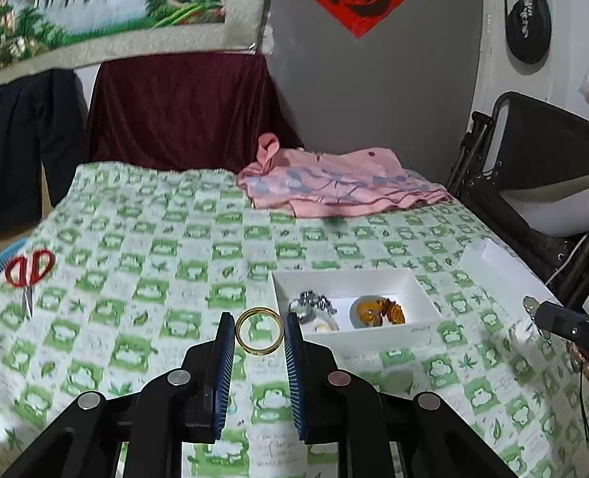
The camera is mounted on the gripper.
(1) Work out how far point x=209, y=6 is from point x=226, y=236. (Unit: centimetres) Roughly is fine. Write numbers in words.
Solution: Sixty-six centimetres
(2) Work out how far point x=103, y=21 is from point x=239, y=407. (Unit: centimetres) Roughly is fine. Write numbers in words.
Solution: Ninety-seven centimetres
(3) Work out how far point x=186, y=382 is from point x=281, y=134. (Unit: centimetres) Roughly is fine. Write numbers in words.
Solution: Eighty-four centimetres
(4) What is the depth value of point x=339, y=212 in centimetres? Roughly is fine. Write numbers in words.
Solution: Fifty-five centimetres
